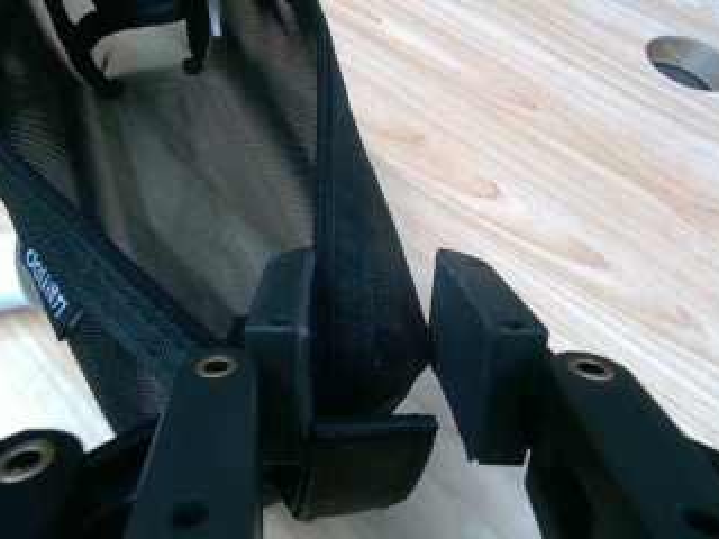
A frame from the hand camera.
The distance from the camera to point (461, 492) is 14.6cm.
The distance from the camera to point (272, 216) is 18.3cm.
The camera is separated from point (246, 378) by 6.7cm.
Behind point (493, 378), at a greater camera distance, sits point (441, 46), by 18.8cm.
